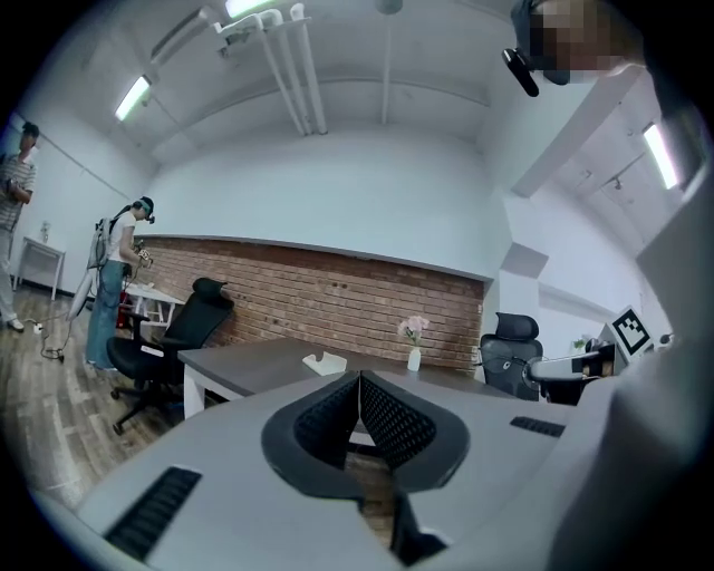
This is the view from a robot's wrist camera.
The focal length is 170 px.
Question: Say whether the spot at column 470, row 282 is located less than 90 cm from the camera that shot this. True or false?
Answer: False.

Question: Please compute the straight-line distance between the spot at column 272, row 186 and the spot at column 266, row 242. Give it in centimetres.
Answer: 57.0 cm.

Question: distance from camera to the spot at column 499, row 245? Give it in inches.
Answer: 40.2 in.

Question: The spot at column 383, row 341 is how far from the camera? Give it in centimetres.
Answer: 112.3 cm.

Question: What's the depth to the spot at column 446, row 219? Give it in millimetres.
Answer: 1157 mm.

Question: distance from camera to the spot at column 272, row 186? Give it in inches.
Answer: 52.2 in.

